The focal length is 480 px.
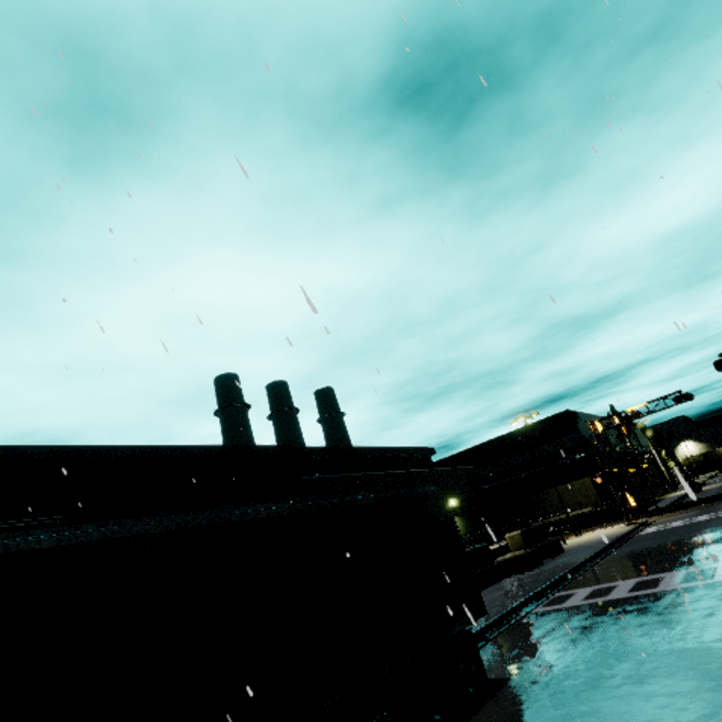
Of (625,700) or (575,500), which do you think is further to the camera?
(575,500)

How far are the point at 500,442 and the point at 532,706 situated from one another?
157 ft

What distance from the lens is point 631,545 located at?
26963 mm

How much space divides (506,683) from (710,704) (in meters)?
3.98

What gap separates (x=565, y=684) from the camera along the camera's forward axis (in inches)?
358

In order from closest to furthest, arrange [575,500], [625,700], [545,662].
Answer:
[625,700] < [545,662] < [575,500]

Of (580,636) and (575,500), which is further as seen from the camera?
(575,500)

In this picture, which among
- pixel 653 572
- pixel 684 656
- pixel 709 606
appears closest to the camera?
pixel 684 656

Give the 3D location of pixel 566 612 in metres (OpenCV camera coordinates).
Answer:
(5.98, 7.51, 15.07)

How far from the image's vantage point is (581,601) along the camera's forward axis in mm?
16013

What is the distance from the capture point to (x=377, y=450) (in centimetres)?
3991

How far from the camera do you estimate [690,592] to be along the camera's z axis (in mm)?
13449

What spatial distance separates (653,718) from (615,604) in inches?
325

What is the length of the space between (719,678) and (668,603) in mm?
5916

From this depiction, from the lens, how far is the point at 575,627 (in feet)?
42.6

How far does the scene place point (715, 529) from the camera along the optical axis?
80.4 feet

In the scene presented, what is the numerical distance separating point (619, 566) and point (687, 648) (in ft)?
42.3

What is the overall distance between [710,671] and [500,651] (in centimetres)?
550

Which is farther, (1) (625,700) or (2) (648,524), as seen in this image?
(2) (648,524)

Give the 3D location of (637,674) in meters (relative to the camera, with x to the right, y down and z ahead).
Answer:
(4.62, 5.34, 8.72)

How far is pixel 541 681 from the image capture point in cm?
959

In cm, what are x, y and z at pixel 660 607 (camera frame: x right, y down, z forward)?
(727, 612, 1273)

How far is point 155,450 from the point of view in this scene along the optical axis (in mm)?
24078
